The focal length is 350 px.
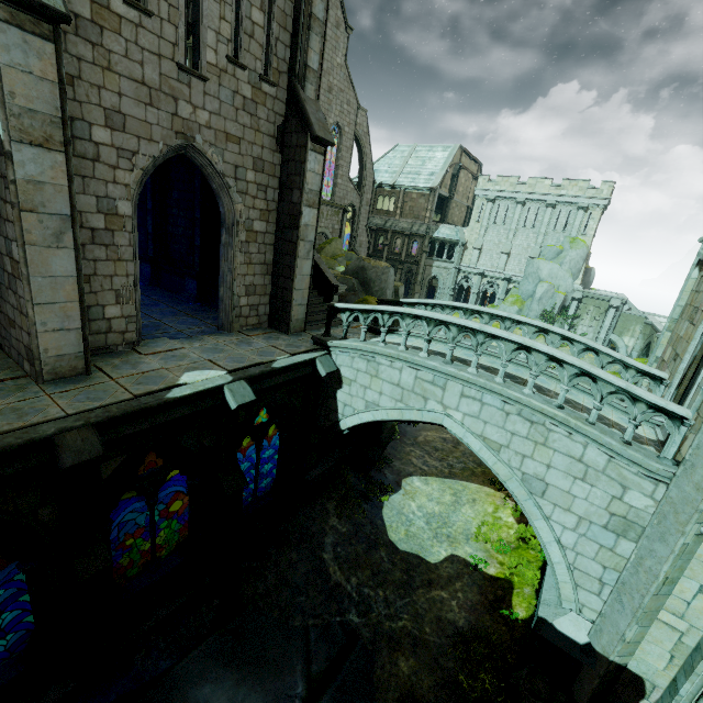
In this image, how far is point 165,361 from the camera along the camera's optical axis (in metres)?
8.51

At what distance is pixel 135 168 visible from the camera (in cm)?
780

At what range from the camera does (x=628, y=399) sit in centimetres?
719

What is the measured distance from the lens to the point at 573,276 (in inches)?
1517

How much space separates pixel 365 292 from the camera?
735 inches

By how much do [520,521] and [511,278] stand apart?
116 ft

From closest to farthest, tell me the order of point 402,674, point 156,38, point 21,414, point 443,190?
point 21,414
point 156,38
point 402,674
point 443,190

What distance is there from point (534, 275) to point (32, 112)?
141 ft

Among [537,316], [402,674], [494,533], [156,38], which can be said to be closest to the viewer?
[156,38]

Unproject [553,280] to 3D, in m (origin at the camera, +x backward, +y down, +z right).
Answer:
(-38.62, -7.79, 22.15)

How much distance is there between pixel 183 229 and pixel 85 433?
11.2m

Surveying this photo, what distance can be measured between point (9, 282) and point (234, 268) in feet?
16.8

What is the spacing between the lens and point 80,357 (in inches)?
281

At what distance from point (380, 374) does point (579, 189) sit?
131 ft

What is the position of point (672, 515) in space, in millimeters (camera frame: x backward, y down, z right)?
(-6527, 3049, 5966)

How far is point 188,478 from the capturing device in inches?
349

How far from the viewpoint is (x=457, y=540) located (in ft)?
41.1

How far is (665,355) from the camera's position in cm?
1148

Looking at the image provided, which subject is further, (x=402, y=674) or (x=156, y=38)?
(x=402, y=674)

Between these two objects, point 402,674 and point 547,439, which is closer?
point 547,439

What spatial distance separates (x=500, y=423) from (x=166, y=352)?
8.59 m

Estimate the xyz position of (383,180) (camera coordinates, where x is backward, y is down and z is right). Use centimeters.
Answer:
(-4728, -2298, 436)

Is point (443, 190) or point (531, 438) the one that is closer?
point (531, 438)
